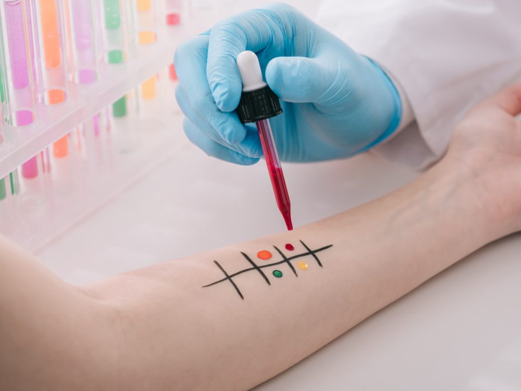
**Question:** How wide do my fingers need to spread to hold the pipette at (261, 114)?
**Answer:** Roughly 0.020m.

**Question:** I need the width of the glass pipette tube at (275, 170).
**Answer:** Roughly 0.007m.

**Question:** Need the white pipette cap at (255, 91)'s length.
**Answer:** Roughly 0.035m.

**Question:** Give me a length estimate for the pipette at (261, 114).
**Answer:** Roughly 0.092m.

